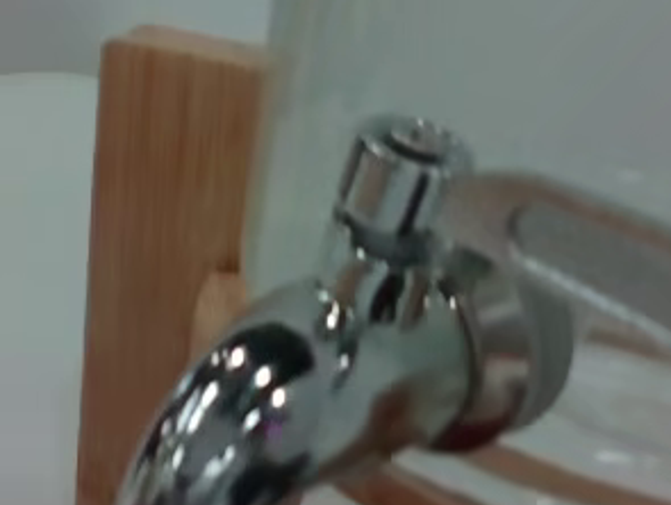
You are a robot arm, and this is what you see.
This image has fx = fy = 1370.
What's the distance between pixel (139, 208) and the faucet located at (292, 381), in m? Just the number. 0.082
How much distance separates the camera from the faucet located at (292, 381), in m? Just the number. 0.172
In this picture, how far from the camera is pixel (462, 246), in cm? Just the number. 17.7
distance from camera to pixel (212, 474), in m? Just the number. 0.168
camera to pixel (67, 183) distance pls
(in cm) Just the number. 59.9
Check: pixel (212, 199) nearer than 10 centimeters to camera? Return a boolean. False
